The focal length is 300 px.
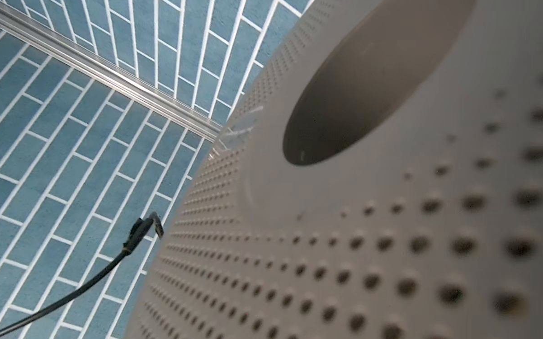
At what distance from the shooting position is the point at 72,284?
589mm

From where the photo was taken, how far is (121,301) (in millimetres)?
602

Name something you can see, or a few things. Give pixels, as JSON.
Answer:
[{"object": "plug", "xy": [144, 228]}, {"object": "perforated flange", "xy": [381, 290]}]

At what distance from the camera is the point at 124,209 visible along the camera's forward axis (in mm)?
665

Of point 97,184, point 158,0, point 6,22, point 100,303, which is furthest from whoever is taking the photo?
point 6,22

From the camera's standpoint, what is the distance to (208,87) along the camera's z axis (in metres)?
0.68

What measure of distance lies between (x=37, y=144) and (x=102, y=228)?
0.629 ft

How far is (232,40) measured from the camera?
0.55 metres

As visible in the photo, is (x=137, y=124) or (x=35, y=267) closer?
(x=35, y=267)

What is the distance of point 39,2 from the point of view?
2.192 ft

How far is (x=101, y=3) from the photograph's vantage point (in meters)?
0.60

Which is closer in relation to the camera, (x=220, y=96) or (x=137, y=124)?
(x=220, y=96)

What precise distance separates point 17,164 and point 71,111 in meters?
0.14

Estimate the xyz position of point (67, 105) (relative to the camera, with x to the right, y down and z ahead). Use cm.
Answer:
(-41.1, -11.3, 70.6)

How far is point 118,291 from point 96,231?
11.8 cm

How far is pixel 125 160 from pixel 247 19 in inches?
15.30

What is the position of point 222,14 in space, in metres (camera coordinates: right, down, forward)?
(-0.069, -0.213, 0.518)

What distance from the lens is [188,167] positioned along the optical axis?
743mm
